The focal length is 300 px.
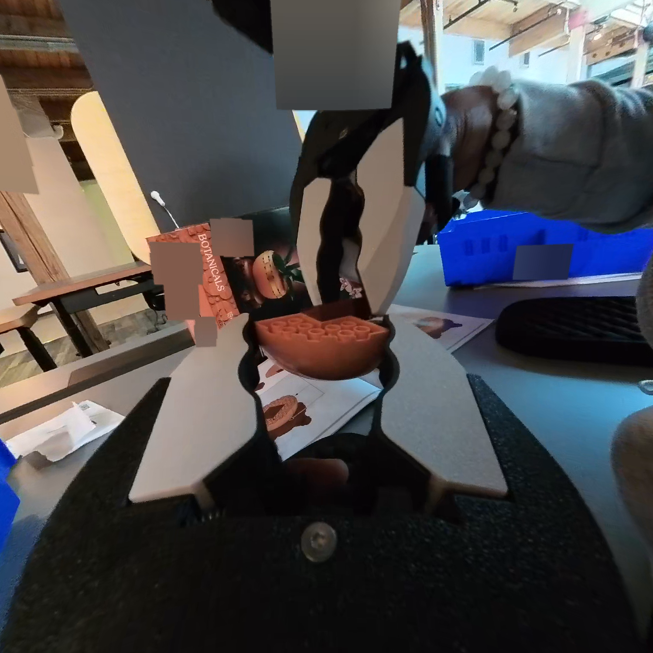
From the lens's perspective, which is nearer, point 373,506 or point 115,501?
point 115,501

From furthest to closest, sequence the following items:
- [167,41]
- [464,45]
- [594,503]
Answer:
[464,45], [167,41], [594,503]

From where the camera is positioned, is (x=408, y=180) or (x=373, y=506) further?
(x=373, y=506)

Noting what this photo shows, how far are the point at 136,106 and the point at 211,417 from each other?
1.698 feet

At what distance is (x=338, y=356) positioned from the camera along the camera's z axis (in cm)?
11.0

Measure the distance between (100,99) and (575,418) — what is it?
62.3cm

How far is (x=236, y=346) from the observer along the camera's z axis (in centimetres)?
10.2

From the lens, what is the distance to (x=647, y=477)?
0.09m

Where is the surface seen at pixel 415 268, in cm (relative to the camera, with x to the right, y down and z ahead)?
(20.8, -13.4, 71.1)

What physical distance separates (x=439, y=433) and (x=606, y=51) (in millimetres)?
8139

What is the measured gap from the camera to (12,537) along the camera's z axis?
0.22 m

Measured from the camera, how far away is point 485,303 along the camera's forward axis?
1.460 ft

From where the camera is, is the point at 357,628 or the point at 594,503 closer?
the point at 357,628

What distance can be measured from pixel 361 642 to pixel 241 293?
0.36 metres

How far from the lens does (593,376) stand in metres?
0.26

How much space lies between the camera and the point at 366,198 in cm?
14.3

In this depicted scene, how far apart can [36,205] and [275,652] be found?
6330 millimetres

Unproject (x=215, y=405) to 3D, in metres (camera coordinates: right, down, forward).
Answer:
(-0.030, 0.022, 0.080)

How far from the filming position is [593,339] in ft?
0.91

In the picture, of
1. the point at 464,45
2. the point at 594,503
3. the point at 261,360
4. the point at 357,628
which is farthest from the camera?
the point at 464,45

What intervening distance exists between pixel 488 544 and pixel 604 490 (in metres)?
0.19

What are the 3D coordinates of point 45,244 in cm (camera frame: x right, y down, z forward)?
(-199.4, -57.8, 207.4)

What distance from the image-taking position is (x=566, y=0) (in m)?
4.48
